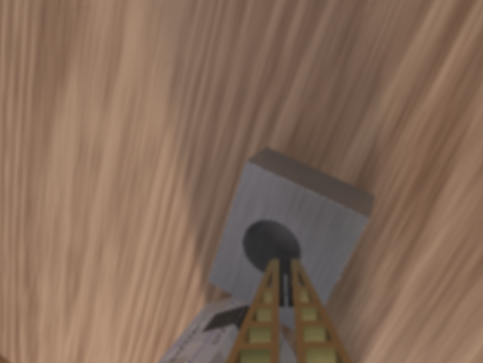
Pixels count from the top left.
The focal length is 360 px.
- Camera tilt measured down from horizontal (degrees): 58
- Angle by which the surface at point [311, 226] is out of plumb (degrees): 90
